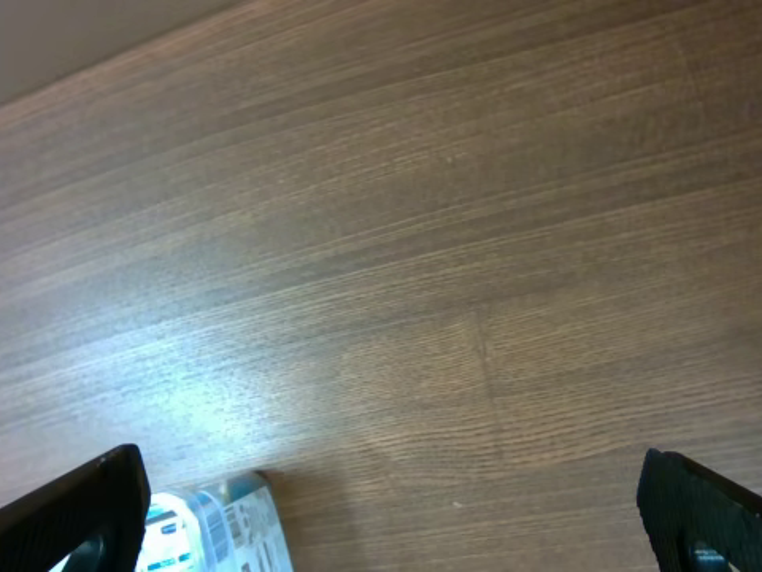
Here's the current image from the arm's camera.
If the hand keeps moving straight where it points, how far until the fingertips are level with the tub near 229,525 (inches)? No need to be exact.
5 inches.
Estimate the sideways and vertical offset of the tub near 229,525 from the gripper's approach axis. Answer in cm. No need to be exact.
Left by 10 centimetres, down by 17 centimetres.
